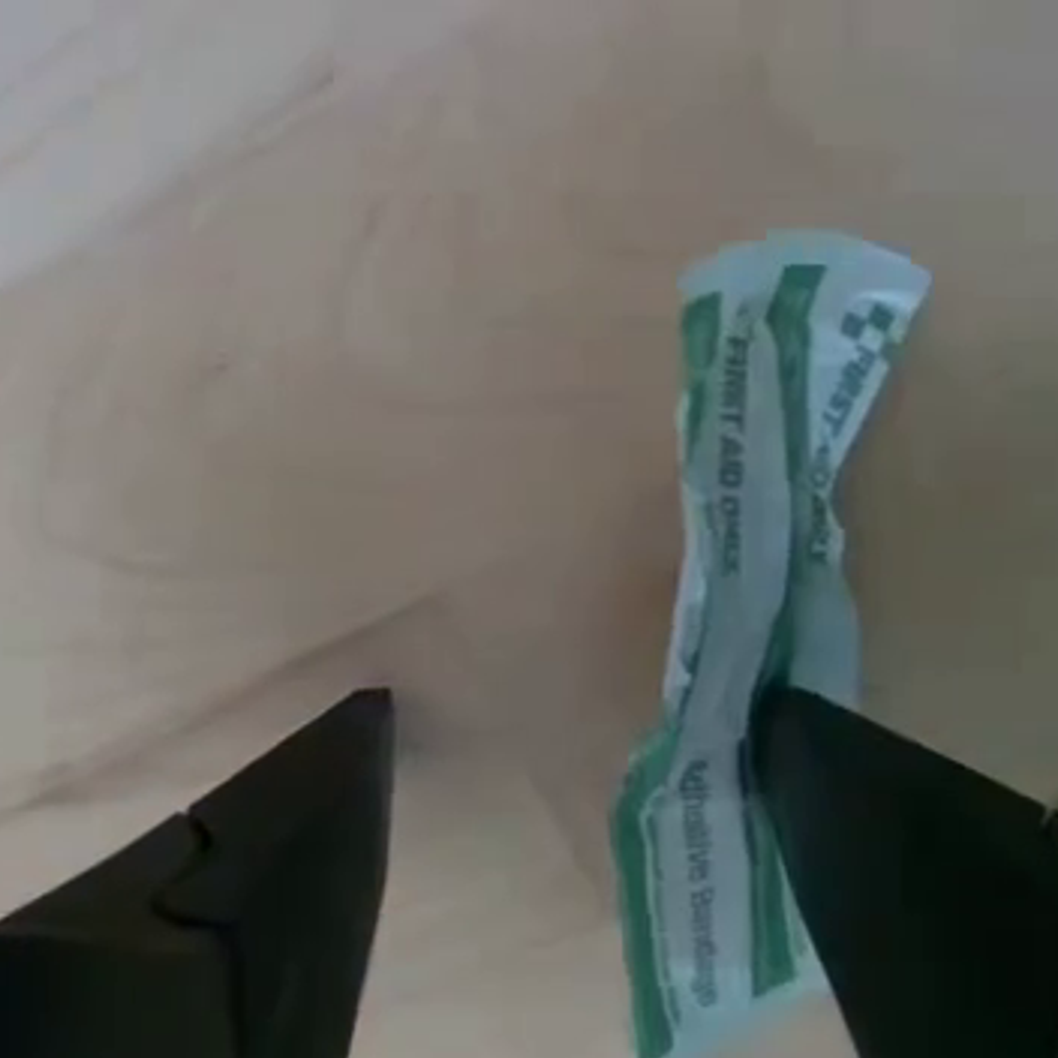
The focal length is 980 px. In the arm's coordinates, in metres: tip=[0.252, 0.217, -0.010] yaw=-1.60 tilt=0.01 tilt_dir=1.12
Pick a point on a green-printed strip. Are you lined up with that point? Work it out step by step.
Green-printed strip: pixel (740, 647)
Spot straight below the gripper: (576, 721)
Error right in the image ≈ 0.015 m
Error up in the image ≈ 0.014 m
Image right, in the arm's axes = (cos(yaw), sin(yaw)) = (cos(-1.60), sin(-1.60)) = (-0.029, -1.000)
Image up, in the arm's axes = (-sin(yaw), cos(yaw)) = (1.000, -0.029)
Move = error right × image right + error up × image up = 0.015 × (-0.029, -1.000) + 0.014 × (1.000, -0.029) = (0.014, -0.015) m
New position = tip + move = (0.252, 0.217) + (0.014, -0.015) = (0.266, 0.202) m
Distance to move = √(0.014² + (-0.015)²) = 0.021 m
Lined up (within 0.02 m)? 0.021 ≥ 0.02, so no
